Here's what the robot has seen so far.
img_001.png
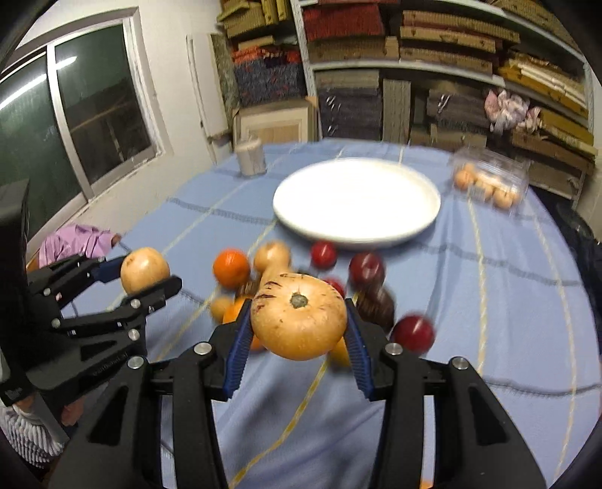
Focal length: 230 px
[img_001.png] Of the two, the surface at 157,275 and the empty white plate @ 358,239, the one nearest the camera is the surface at 157,275.
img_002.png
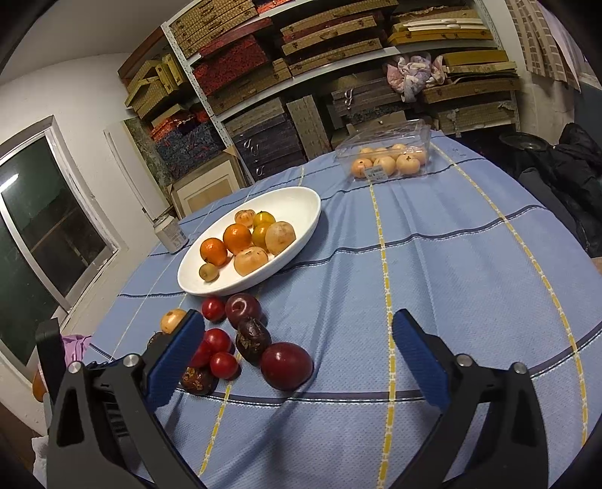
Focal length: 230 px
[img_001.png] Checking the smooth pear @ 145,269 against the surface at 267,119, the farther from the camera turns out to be the surface at 267,119.
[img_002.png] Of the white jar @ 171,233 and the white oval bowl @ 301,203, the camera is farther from the white jar.
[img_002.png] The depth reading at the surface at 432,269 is 19.5 centimetres.
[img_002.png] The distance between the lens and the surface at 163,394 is 6.3 centimetres.
